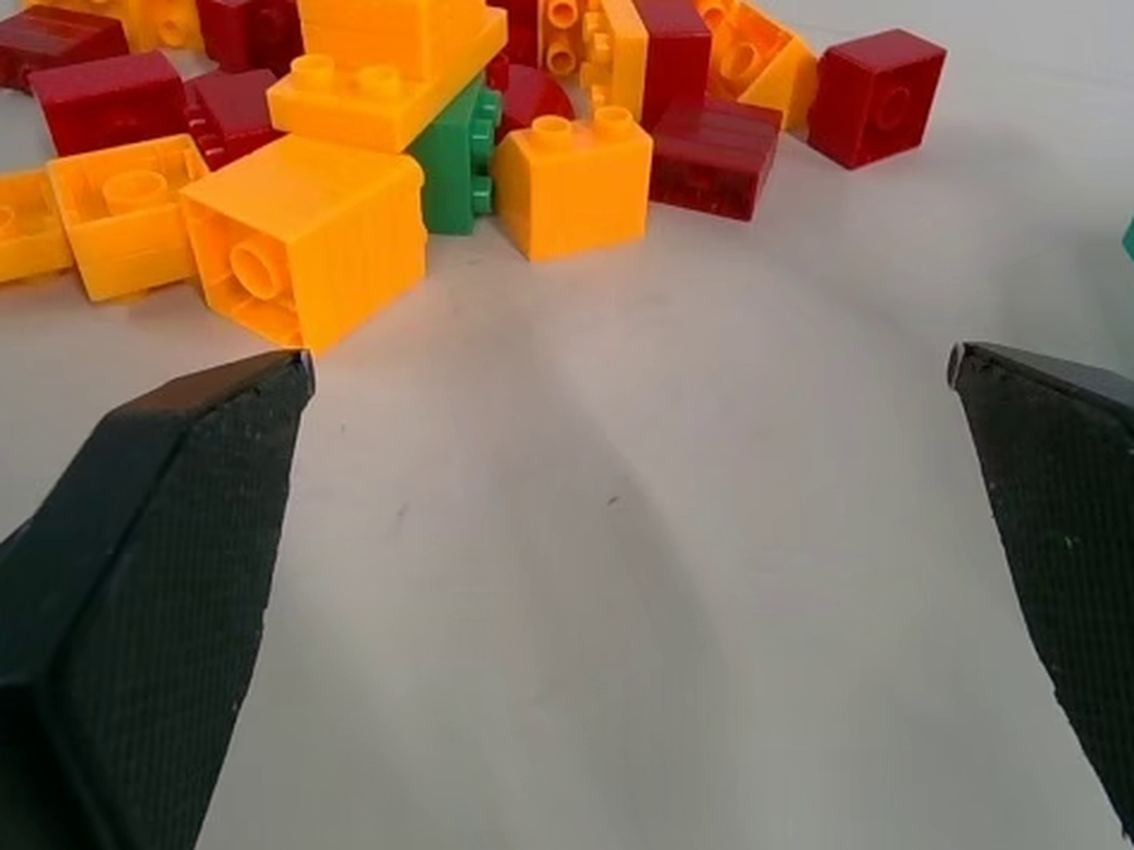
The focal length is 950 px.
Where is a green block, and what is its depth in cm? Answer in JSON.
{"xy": [454, 146], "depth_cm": 21.2}
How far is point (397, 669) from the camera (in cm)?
14.7
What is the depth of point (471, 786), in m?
0.134
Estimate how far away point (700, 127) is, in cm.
24.3
